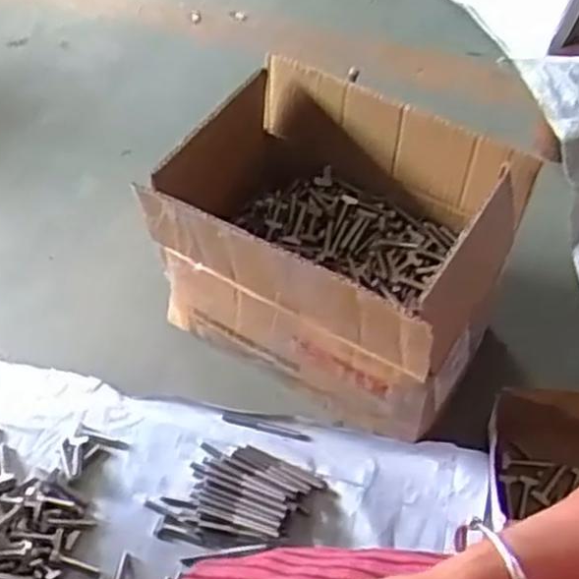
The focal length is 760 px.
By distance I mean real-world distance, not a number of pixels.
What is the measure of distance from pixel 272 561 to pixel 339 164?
60.6 cm

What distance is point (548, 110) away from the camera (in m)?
1.038

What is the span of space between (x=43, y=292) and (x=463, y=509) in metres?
0.620

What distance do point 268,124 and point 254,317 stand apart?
0.255m

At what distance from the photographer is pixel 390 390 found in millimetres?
776

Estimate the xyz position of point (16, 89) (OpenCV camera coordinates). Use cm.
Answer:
(-45.7, -33.4, 127.6)

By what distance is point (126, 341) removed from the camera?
1065 mm

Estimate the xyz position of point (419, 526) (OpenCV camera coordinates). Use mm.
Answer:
(138, 252, 810)

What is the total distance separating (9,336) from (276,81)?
0.505 meters

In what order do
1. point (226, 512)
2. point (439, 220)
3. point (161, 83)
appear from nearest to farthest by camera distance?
point (226, 512) < point (439, 220) < point (161, 83)

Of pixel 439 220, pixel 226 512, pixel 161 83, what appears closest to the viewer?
pixel 226 512

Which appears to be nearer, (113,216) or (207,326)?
(207,326)

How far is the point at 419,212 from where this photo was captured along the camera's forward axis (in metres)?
0.917

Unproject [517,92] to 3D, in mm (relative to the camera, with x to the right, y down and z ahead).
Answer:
(377, -325, 1255)

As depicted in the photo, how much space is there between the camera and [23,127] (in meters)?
1.214

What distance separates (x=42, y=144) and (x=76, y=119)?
135 millimetres

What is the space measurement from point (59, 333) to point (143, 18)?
709mm

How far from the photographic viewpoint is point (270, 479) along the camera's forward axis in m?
0.834

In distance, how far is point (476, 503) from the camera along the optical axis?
2.759 ft

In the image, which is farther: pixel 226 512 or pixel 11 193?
pixel 11 193

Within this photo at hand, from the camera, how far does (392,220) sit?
0.919m

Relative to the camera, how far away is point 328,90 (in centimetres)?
84.2
